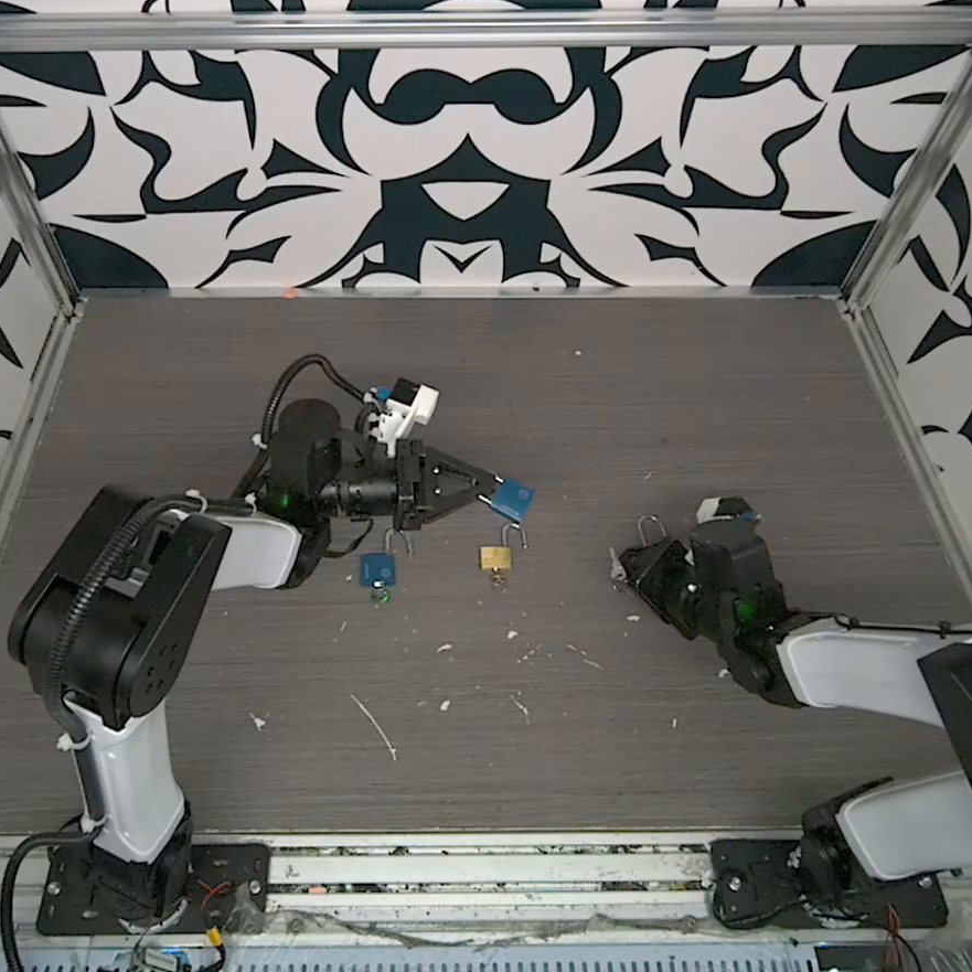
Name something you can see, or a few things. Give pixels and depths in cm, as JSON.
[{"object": "brass padlock with key", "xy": [495, 563], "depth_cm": 96.5}, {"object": "aluminium base rail", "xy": [317, 888], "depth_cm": 76.6}, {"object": "aluminium frame horizontal bar", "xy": [961, 28], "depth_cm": 96.5}]
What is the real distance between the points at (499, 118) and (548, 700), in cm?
69.7
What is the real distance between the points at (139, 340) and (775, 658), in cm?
94.9
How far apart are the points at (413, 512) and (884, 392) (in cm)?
76.9
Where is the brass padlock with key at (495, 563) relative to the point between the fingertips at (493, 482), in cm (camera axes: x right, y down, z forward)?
1.3, 10.8, 12.3
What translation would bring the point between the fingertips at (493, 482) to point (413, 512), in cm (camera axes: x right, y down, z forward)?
-8.1, 2.6, -2.3
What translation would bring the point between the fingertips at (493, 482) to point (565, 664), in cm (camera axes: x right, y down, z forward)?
8.1, 20.2, 5.5
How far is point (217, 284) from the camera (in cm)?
128.1
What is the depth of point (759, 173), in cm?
113.8
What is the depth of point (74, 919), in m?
0.736
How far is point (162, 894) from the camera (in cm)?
66.5
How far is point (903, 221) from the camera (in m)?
1.161
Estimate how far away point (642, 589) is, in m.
0.842
